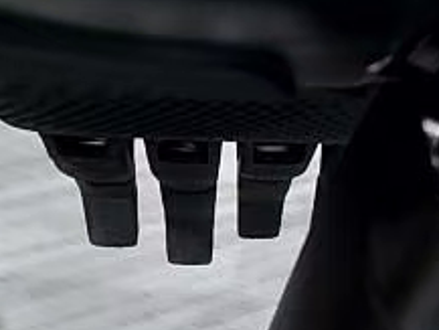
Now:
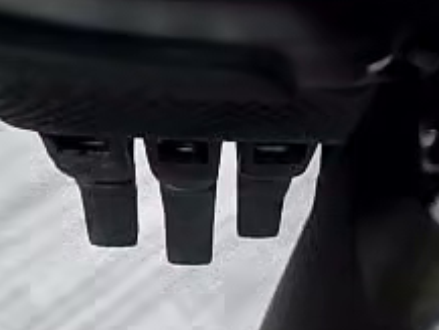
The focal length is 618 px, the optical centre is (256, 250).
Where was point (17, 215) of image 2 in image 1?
hidden
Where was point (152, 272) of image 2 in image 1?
hidden
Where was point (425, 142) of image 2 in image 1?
on the gripper
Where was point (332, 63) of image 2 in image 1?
on the gripper
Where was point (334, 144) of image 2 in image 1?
on the gripper
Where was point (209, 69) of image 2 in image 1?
on the gripper
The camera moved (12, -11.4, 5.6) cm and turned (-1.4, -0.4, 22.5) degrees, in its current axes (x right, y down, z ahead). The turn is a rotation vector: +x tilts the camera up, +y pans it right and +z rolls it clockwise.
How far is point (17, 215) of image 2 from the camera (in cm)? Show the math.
In image 1: hidden, so can't triangulate
Depth ≈ 58.9 cm
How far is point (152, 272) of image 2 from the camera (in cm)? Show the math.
In image 1: hidden, so can't triangulate
Depth ≈ 62.0 cm
